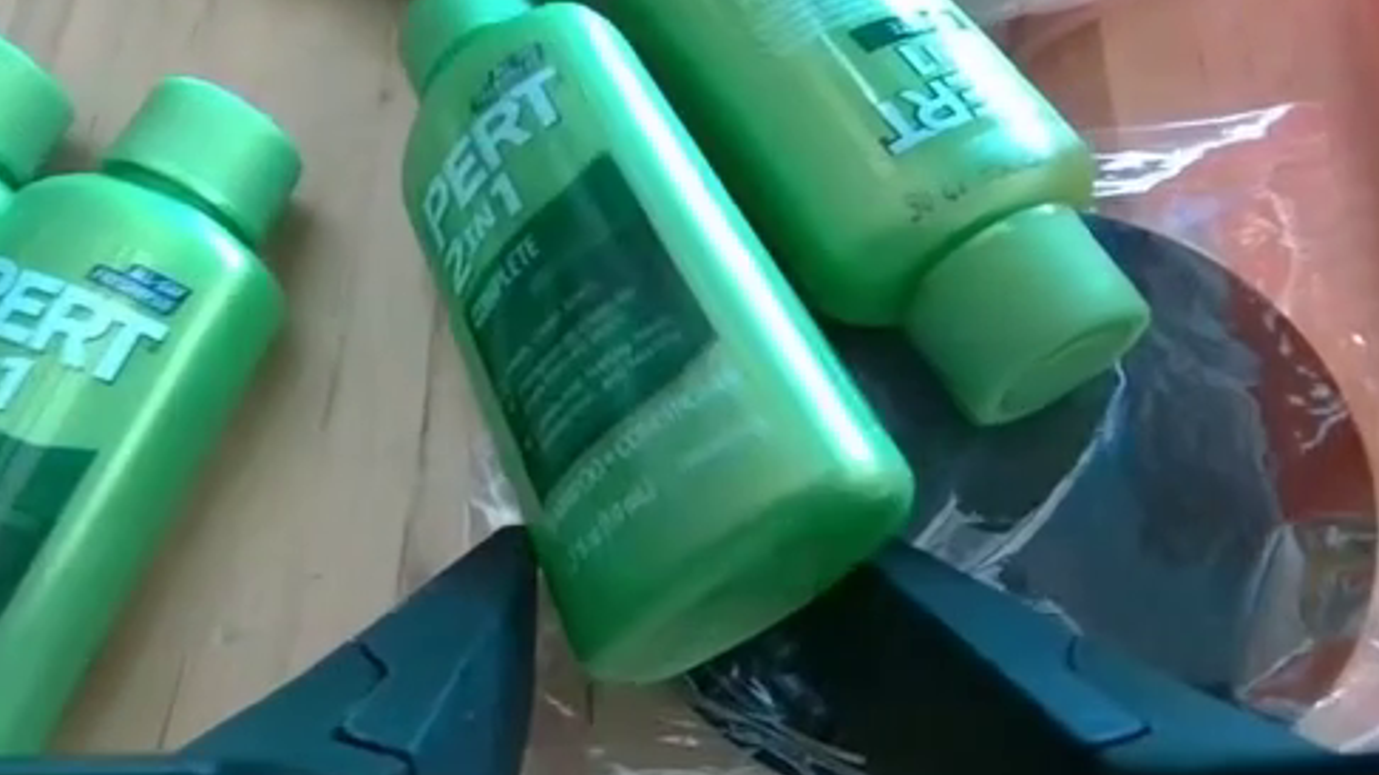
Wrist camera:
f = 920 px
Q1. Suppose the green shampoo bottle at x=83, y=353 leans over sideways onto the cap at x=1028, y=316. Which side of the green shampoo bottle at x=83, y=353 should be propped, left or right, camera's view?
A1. Right.

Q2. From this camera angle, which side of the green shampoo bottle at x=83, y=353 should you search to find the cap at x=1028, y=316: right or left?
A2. Right.

